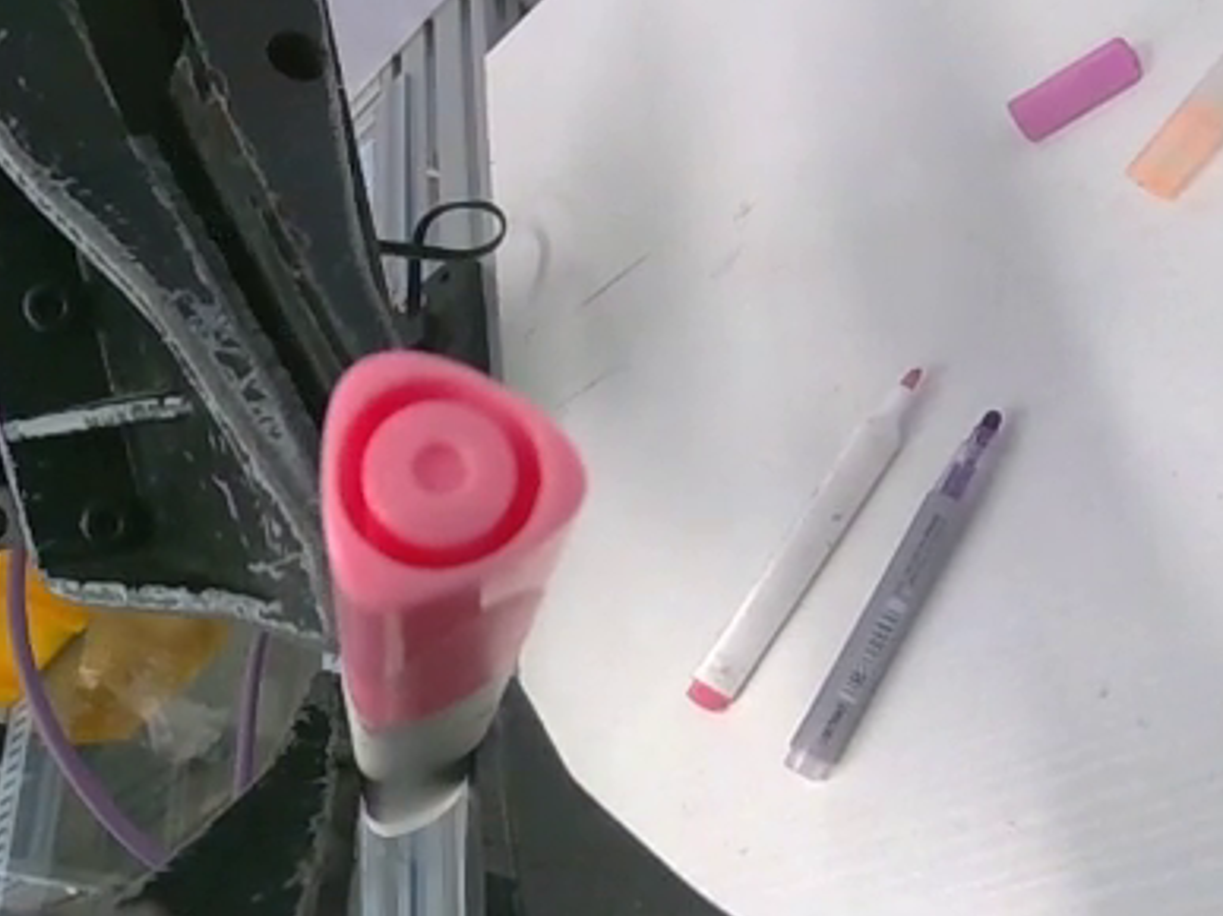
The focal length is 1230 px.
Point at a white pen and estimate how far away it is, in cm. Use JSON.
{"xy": [769, 604], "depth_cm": 34.6}
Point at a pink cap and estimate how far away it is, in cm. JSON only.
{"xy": [453, 488], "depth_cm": 5.5}
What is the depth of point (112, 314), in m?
0.16
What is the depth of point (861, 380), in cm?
35.7
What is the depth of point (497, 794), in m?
0.10
